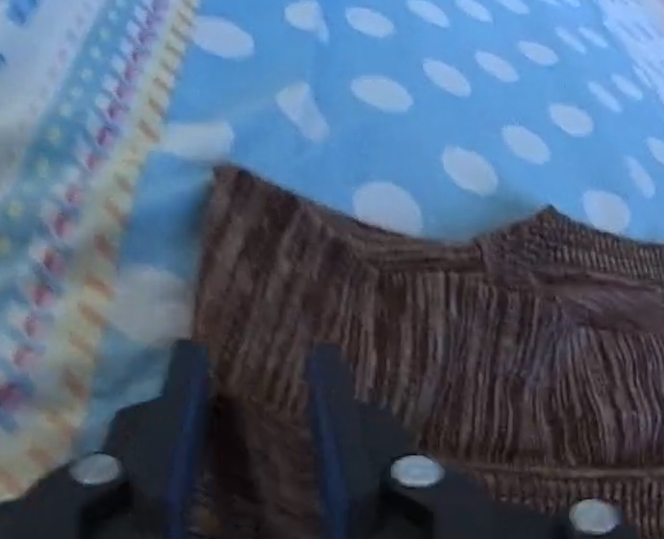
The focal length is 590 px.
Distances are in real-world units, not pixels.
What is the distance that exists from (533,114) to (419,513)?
0.287 metres

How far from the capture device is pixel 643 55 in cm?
48.9

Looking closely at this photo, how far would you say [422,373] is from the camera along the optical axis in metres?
0.181

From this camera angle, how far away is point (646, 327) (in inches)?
9.20

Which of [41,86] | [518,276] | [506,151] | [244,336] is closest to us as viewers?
[244,336]

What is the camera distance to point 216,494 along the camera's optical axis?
0.129 metres

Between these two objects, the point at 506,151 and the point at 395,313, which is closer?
the point at 395,313

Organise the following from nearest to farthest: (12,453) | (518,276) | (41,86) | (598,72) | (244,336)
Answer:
(12,453) < (244,336) < (41,86) < (518,276) < (598,72)

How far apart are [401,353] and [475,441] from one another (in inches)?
1.45

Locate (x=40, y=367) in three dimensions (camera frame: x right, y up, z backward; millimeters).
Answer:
(-73, -26, -136)

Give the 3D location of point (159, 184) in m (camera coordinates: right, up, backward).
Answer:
(-0.056, 0.027, -0.185)

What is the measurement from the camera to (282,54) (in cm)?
25.6

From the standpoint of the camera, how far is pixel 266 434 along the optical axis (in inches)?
5.65

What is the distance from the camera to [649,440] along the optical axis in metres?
0.191

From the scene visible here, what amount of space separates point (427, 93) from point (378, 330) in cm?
14.9

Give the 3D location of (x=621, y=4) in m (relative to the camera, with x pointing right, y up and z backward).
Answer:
(0.342, 0.289, -0.569)

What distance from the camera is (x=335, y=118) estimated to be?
9.52 inches

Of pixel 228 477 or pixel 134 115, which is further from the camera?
pixel 134 115

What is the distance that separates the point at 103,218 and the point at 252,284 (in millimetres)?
50

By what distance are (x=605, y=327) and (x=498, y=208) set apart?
0.229 ft

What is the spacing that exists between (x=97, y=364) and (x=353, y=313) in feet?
0.253

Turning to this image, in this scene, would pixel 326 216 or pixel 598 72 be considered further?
pixel 598 72

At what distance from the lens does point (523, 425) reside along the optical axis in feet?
0.607
